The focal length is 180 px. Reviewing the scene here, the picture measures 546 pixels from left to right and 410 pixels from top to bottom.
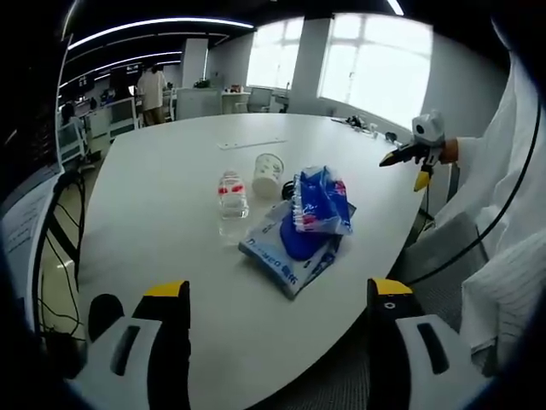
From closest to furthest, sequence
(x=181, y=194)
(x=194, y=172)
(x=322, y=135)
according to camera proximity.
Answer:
1. (x=181, y=194)
2. (x=194, y=172)
3. (x=322, y=135)

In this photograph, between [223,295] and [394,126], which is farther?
[394,126]

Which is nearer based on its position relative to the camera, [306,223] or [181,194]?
[306,223]

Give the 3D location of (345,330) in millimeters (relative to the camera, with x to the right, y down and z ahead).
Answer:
(87, 166, 179)

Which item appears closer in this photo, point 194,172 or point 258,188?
point 258,188

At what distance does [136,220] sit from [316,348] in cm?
36.4

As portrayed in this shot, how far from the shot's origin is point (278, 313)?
0.642 ft

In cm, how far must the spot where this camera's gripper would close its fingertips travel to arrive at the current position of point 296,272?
12.9

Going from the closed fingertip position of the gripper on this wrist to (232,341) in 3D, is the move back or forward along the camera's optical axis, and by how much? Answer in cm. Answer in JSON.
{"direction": "forward", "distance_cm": 3.1}

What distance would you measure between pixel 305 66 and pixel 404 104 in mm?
1878

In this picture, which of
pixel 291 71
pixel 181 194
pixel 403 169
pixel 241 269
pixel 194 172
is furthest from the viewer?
pixel 291 71

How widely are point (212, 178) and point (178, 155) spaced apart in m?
0.20

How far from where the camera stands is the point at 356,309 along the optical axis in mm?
205

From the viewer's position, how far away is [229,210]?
0.887ft

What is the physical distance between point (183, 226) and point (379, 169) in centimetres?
73.4

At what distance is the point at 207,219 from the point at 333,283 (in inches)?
9.31

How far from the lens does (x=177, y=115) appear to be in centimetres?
130.6

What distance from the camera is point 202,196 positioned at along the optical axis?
35.7 centimetres

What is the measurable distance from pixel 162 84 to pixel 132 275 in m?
2.79

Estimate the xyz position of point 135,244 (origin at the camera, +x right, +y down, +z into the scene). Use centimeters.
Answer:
(-24.1, 6.9, 22.5)

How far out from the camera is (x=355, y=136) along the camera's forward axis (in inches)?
44.57

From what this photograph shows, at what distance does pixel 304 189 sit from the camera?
1.094ft

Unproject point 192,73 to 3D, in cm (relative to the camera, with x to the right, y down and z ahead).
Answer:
(-270.8, -405.2, 406.5)

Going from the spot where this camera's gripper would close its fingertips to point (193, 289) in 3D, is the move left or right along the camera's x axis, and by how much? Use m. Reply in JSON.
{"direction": "left", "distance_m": 0.110}

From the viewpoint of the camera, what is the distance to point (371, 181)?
552 mm

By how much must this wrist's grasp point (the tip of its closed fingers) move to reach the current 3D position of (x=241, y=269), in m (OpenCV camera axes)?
(-0.050, 0.044, 0.116)

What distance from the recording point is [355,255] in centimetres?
28.9
